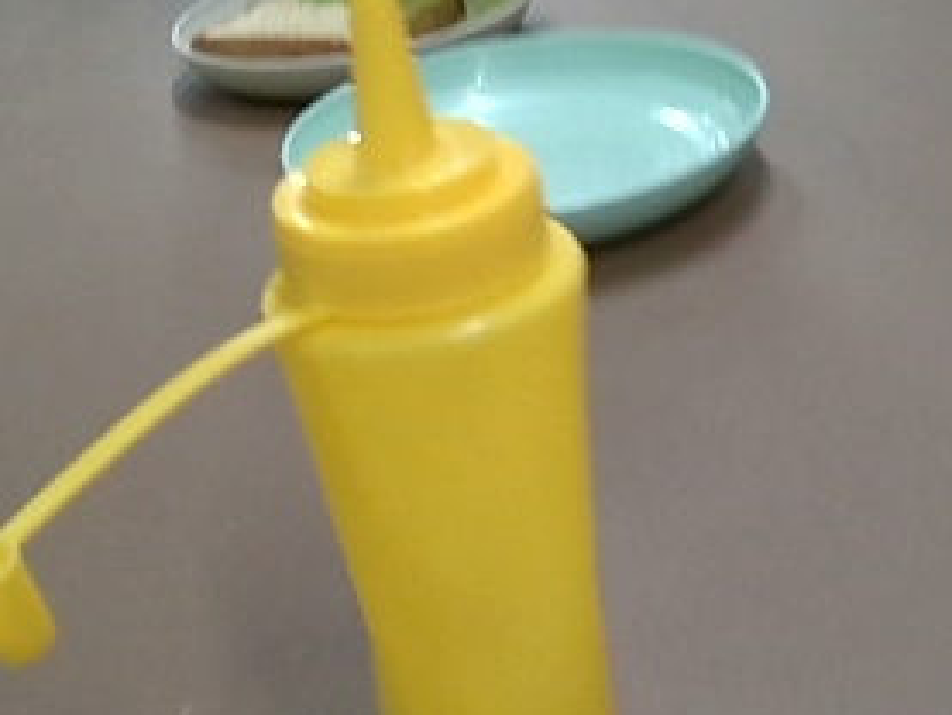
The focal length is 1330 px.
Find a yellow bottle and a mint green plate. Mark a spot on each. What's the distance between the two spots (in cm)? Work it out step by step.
Yellow bottle: pixel (438, 355), depth ≈ 17.4 cm
Mint green plate: pixel (637, 122), depth ≈ 57.1 cm
Difference across the image ≈ 13.4 cm
Depth difference = 57.1 - 17.4 = 39.7 cm
Distance = √(difference across the image² + depth difference²) = √(13.4² + 39.7²) = 41.9 cm
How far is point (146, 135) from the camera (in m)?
0.66
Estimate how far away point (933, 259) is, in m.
0.45
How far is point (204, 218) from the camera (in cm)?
56.2
